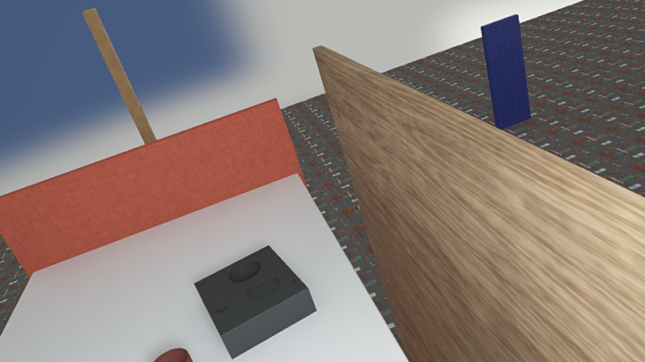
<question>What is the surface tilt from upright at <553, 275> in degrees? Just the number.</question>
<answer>0</answer>
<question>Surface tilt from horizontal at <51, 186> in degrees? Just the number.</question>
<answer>89</answer>
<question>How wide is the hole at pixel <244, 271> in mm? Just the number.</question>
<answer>50</answer>
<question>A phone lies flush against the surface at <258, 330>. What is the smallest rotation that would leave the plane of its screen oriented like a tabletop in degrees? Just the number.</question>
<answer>90</answer>
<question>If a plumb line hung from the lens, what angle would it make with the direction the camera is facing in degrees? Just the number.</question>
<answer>66</answer>
